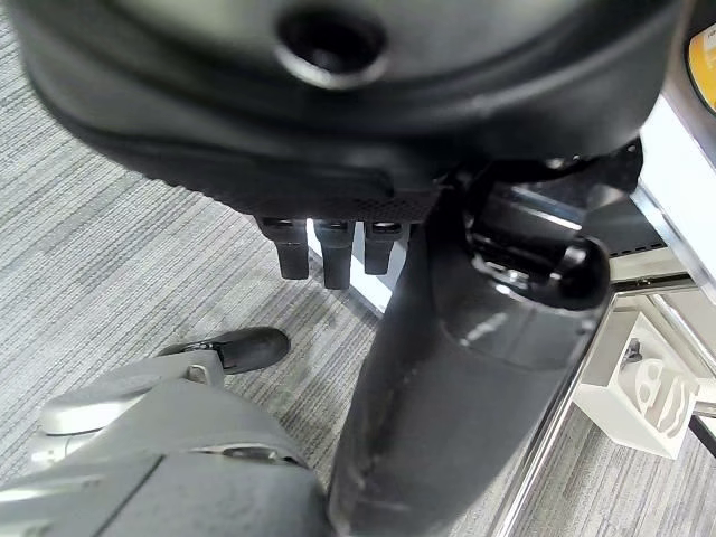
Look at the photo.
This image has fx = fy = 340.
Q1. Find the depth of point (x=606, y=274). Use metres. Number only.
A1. 0.069

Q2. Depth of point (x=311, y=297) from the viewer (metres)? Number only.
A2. 0.658

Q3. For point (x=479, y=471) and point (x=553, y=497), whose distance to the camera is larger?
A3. point (x=553, y=497)

